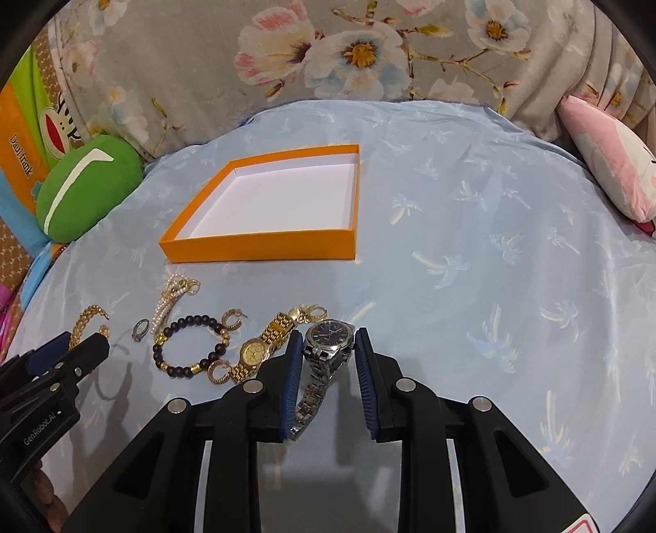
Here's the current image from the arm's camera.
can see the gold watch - yes
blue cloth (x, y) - (471,246)
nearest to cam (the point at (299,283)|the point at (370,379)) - the point at (370,379)
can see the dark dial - yes
